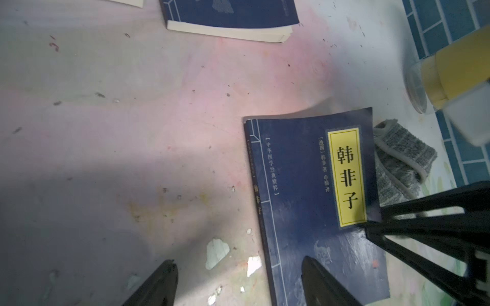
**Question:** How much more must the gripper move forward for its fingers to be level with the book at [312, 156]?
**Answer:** about 0.084 m

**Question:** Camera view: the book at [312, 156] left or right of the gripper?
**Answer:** right

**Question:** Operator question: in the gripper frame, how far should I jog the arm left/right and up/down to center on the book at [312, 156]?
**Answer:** right 0.068 m, up 0.020 m

